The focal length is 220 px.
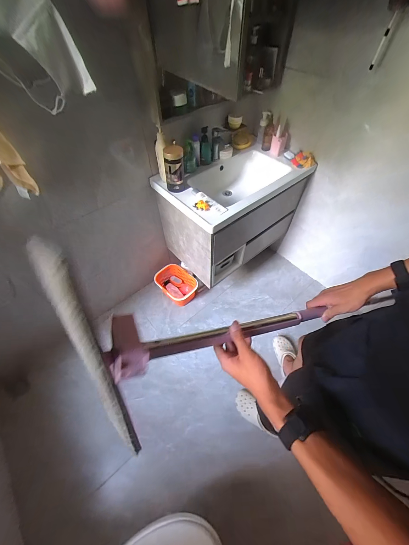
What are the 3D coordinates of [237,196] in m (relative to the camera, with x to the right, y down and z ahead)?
(0.206, -0.478, 1.386)

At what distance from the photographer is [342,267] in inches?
59.87

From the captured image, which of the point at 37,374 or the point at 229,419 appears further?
the point at 37,374

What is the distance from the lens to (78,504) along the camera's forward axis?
1.05 m

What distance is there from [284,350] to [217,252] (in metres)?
0.74

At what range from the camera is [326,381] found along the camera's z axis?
37.5 centimetres

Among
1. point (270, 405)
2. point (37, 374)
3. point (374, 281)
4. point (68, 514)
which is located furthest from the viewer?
point (37, 374)

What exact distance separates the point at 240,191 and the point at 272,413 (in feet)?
4.17

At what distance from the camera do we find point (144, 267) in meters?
1.61

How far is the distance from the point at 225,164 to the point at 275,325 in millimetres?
1099

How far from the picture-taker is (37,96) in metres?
0.70

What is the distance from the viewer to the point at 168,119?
3.005ft

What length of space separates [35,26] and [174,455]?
5.459 ft

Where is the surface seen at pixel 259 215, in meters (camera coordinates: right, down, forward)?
(0.301, -0.310, 1.209)

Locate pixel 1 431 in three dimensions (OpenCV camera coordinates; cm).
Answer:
(-105.2, 82.1, 114.0)

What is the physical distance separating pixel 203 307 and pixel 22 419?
1217 mm

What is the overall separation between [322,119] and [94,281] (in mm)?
1658

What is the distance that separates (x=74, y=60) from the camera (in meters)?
0.64

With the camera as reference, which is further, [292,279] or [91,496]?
[292,279]

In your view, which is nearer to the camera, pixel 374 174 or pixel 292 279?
pixel 374 174

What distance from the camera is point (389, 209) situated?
1.06 metres

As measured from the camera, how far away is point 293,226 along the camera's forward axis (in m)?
1.59

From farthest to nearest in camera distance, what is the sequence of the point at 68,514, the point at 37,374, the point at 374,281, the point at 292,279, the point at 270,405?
1. the point at 292,279
2. the point at 37,374
3. the point at 68,514
4. the point at 374,281
5. the point at 270,405
